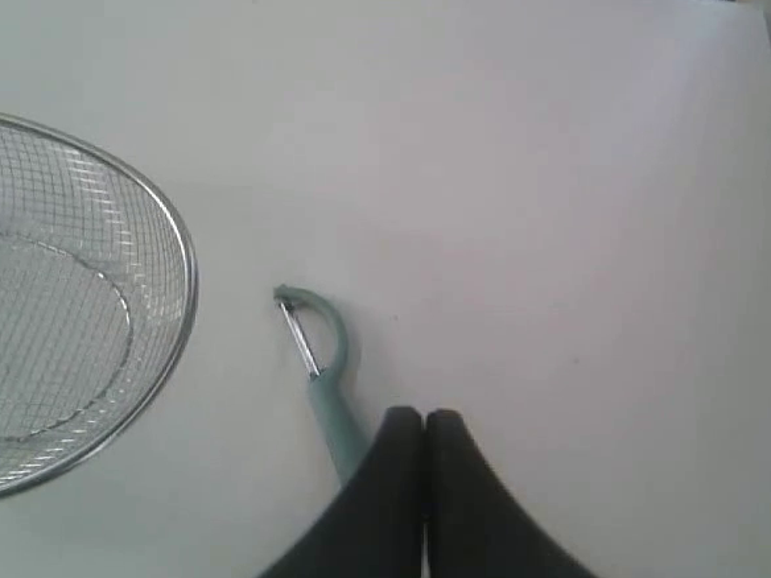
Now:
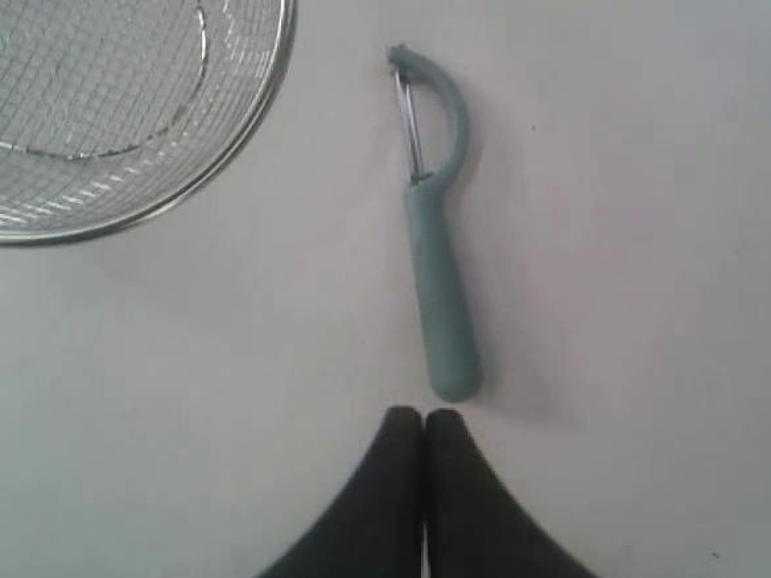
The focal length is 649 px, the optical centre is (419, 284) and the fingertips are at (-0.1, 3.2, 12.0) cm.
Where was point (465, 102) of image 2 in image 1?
[339, 313]
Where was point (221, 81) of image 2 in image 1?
[145, 343]
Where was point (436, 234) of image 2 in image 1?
[339, 412]
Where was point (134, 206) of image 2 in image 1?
[75, 452]
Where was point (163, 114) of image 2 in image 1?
[100, 381]
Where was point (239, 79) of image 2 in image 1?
[160, 336]
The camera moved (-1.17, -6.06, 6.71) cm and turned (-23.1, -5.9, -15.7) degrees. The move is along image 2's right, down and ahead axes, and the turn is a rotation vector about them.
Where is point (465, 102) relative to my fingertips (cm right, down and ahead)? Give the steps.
In image 1: (339, 313)
Lens distortion: small
With the camera's turn undone = (339, 313) rotated by (23.1, 5.9, 15.7) degrees = (436, 29)
Disparity in y = 29 - 102 = -73 px
Pixels from centre = 29 - 284 = -255 px
Depth = (focal length * move down - pixels from centre * move ahead) / disparity = (649 * (-6.06) - (-255) * 6.71) / (-73) = (-3932.94 - (-1711.05)) / (-73) = -2221.89 / (-73) = 30.4 cm
Right of the camera = (x - centre x) * depth / focal length = (465 - 419) * 30.4 / 649 = 2.2 cm
Down from the camera = (y - centre y) * depth / focal length = (102 - 284) * 30.4 / 649 = -8.5 cm
From the fingertips = (right, down, depth) - fingertips = (2.2, -8.5, 30.4) - (-0.1, 3.2, 12.0) = (2.3, -11.7, 18.4) cm
Would the fingertips close on that exact spot? no
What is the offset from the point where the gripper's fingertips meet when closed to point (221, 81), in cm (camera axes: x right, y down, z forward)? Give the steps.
In image 1: (145, 343)
Lens distortion: small
With the camera's turn undone = (145, 343) rotated by (23.1, 5.9, 15.7) degrees = (236, 8)
Disparity in y = 8 - 81 = -73 px
Pixels from centre = 8 - 284 = -276 px
Depth = (focal length * move down - pixels from centre * move ahead) / disparity = (649 * (-6.06) - (-276) * 6.71) / (-73) = (-3932.94 - (-1851.96)) / (-73) = -2080.98 / (-73) = 28.5 cm
Right of the camera = (x - centre x) * depth / focal length = (221 - 419) * 28.5 / 649 = -8.7 cm
Down from the camera = (y - centre y) * depth / focal length = (81 - 284) * 28.5 / 649 = -8.9 cm
From the fingertips = (right, down, depth) - fingertips = (-8.7, -8.9, 28.5) - (-0.1, 3.2, 12.0) = (-8.6, -12.1, 16.5) cm
Would the fingertips close on that exact spot? no
